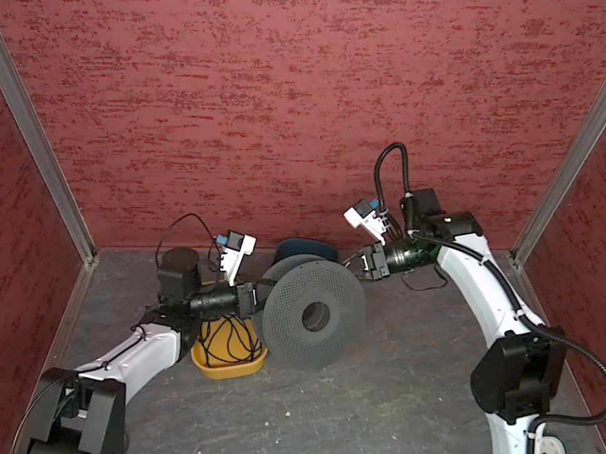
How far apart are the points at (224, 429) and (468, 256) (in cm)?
57.4
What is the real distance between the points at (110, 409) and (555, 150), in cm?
106.8
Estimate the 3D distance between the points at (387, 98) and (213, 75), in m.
0.353
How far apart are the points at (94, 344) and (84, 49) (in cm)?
61.8
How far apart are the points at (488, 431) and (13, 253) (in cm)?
104.9
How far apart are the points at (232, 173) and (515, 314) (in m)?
0.718
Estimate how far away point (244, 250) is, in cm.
76.9
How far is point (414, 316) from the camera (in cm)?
111.7
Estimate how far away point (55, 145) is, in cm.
103.4
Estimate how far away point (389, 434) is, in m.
0.916
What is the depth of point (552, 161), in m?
1.050
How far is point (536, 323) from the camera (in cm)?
58.3
